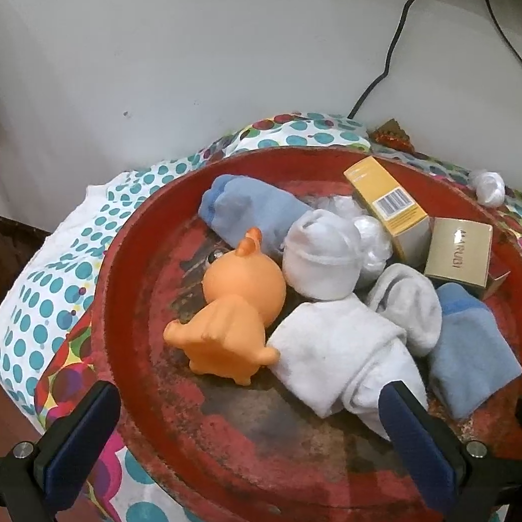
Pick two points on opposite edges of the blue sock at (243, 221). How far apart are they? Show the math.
True size ≈ 5.3 cm
Edge pixels: (229, 244), (268, 184)
Apparent size = sqrt((268 - 229)^2 + (244 - 184)^2) = 72 px
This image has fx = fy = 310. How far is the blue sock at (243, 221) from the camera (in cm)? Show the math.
Depth = focal length * true size / apparent size = 310 * 5.3 / 72 = 22.8 cm
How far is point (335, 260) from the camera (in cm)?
15.2
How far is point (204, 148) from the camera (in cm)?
51.6
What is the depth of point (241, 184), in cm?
21.7
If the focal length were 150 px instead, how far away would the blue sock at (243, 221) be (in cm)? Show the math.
Depth = focal length * true size / apparent size = 150 * 5.3 / 72 = 11.0 cm
